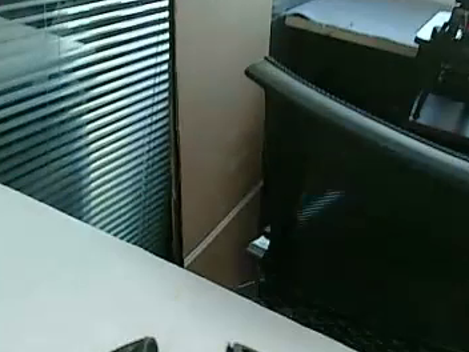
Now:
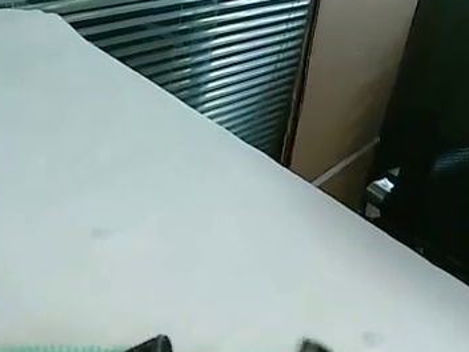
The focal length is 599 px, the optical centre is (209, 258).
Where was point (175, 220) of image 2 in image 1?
[60, 334]
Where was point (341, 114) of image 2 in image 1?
[220, 170]
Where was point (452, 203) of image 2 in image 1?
[317, 257]
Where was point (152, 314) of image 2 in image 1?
out of view
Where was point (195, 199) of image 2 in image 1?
[78, 307]
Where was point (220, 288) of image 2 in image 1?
out of view
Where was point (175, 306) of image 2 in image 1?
out of view
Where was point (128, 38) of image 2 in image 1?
out of view
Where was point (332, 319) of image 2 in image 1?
out of view
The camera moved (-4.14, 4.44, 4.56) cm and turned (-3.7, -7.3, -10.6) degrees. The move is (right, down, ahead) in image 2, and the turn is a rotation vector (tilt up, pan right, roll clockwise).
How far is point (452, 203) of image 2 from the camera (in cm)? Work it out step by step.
Match in image 1: (317, 257)
Lens distortion: small
With the camera's turn undone = (317, 257) rotated by (3.7, 7.3, 10.6) degrees = (400, 246)
Shift in x = 400 - 452 = -52 px
Pixels from centre = 400 - 209 = 191 px
Depth = (focal length * move right - pixels from centre * move ahead) / shift = (599 * (-4.14) - 191 * 4.56) / (-52) = (-2479.86 - 870.96) / (-52) = -3350.82 / (-52) = 64.4 cm
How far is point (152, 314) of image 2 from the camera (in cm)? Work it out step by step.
Match in image 1: out of view, so can't triangulate
Depth: about 42.1 cm
